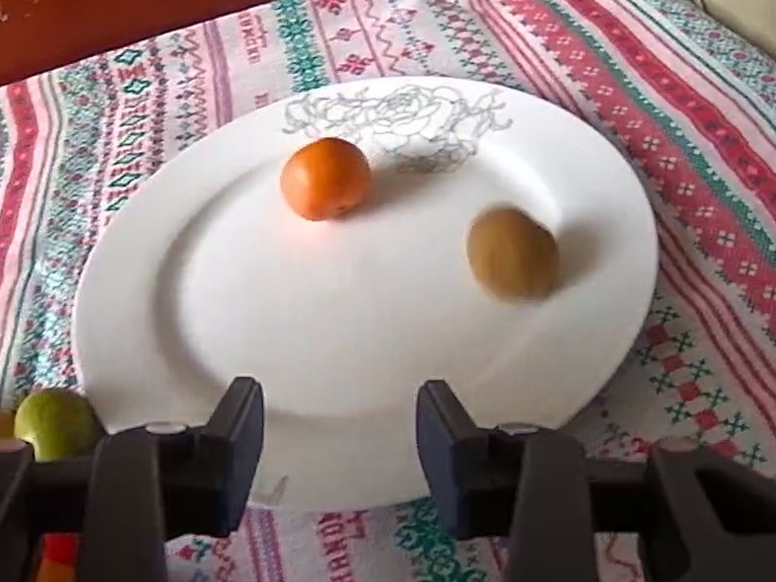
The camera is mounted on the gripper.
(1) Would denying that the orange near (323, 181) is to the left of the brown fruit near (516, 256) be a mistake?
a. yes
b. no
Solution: a
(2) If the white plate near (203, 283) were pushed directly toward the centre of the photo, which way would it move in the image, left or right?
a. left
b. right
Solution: b
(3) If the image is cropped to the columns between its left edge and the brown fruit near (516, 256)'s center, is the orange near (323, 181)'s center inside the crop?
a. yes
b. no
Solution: a
